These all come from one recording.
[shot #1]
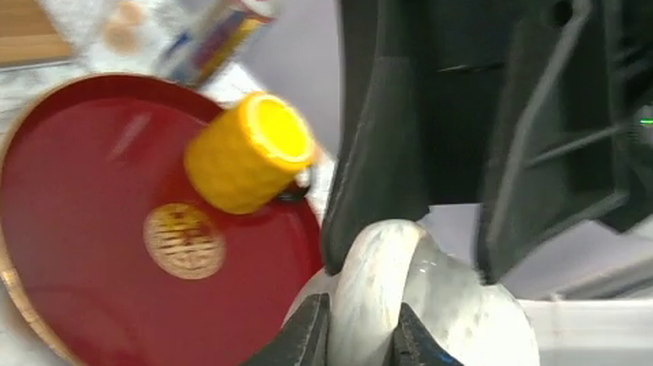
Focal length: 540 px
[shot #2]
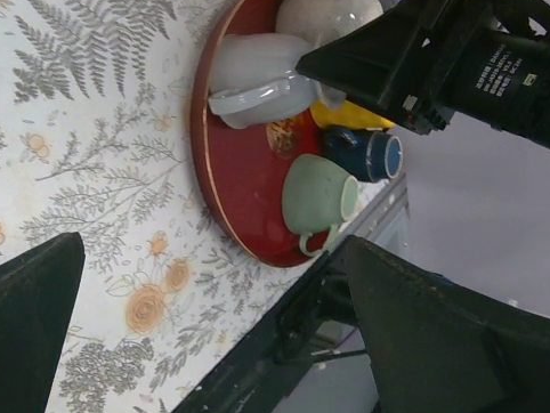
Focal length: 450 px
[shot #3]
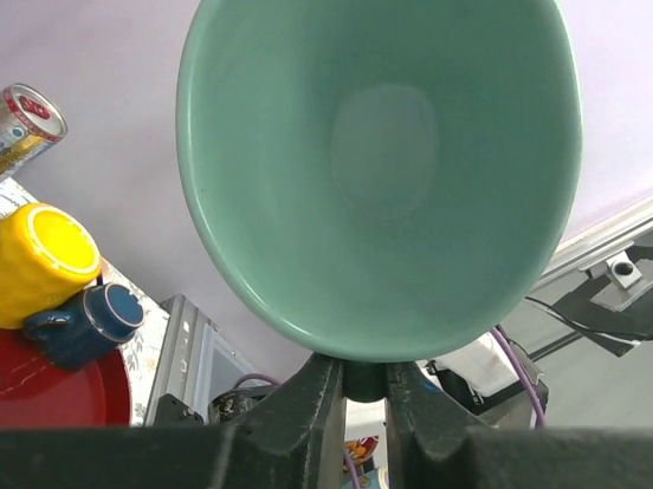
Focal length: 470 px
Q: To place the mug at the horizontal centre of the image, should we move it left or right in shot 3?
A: right
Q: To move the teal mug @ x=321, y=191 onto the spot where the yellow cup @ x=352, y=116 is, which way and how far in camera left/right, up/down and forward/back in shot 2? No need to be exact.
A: right: 2 inches, up: 3 inches and forward: 1 inch
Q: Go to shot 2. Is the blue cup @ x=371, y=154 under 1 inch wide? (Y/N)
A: N
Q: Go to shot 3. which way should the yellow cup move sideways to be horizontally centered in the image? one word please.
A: right
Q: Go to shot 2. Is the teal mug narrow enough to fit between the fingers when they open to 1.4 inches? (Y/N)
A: N
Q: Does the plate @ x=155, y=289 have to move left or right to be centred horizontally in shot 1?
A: right
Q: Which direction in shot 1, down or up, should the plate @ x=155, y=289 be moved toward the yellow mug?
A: up
